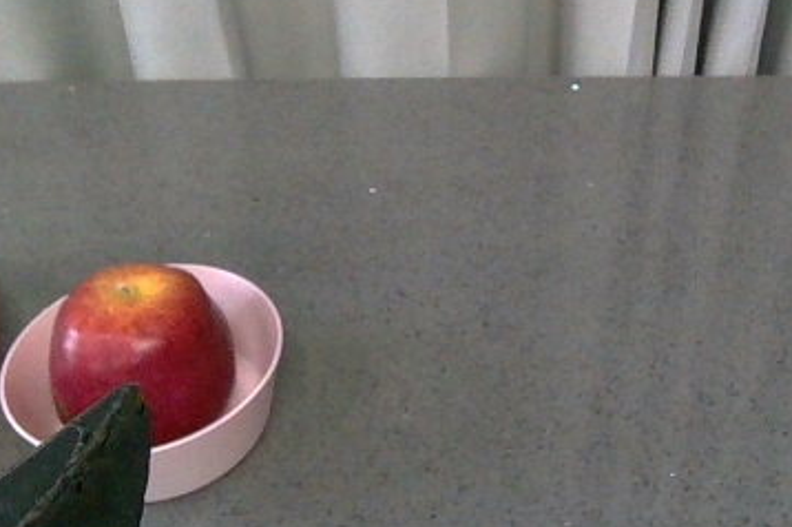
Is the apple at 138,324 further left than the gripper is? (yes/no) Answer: Yes.
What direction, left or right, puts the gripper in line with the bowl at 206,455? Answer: Left, I think.
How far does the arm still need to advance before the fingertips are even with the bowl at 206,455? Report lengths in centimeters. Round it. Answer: 19 centimeters.
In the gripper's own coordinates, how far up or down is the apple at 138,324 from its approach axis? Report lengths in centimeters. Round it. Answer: Move 15 centimeters down.
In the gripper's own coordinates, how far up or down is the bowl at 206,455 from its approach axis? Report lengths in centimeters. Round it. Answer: Move the gripper 20 centimeters down.
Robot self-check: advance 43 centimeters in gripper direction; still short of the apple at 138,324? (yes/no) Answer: No.
